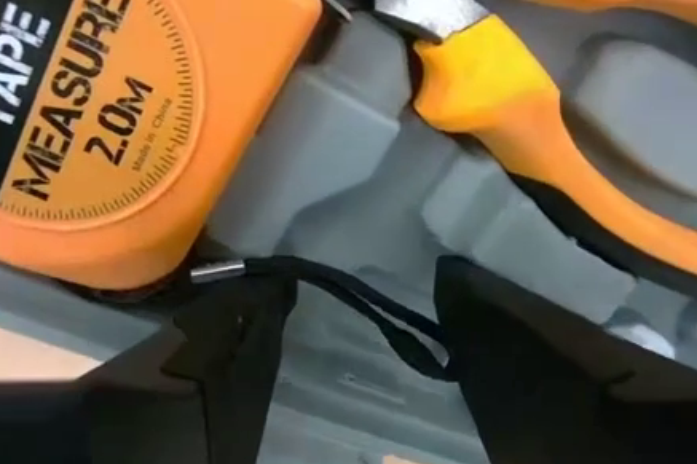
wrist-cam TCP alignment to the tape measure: left: 4 cm / up: 5 cm
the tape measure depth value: 7 cm
